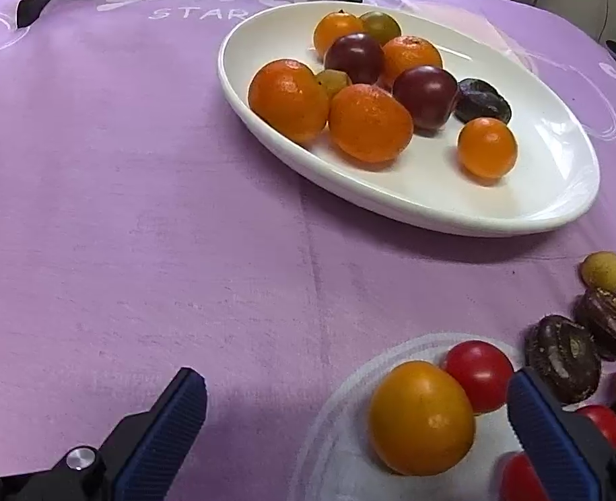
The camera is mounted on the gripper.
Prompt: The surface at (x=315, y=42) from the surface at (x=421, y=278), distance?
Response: 18.9 cm

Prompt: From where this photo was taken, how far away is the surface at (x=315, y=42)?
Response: 27.0 cm

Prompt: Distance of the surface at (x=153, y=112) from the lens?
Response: 22.7 cm

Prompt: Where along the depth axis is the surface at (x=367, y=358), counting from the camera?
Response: 15.9 cm

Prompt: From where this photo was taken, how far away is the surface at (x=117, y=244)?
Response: 17.2 cm

